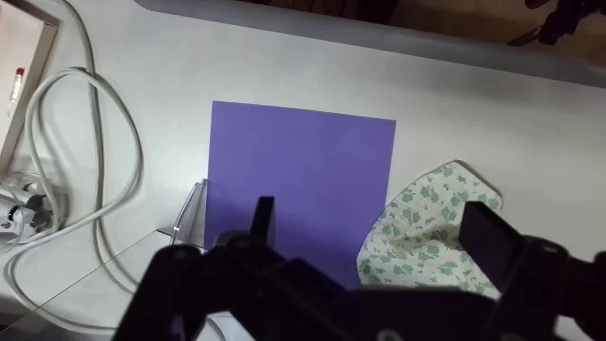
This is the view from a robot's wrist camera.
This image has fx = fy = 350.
How far away does the plain purple sheet seen at 298,161 sit from the point where this was shot in millimetres? Answer in a sentence. Answer: The depth is 486 mm.
Give me the range from the camera to the spot at pixel 308,73. Use millimetres. Tell me briefly. Answer: Somewhere near 468 mm.
Is the spot at pixel 160,291 out past 200 mm from the camera? Answer yes or no. Answer: No.
What's the straight distance from the spot at pixel 247,79 over to the spot at pixel 136,65 in millimetres? Tell me briefly. Answer: 160 mm
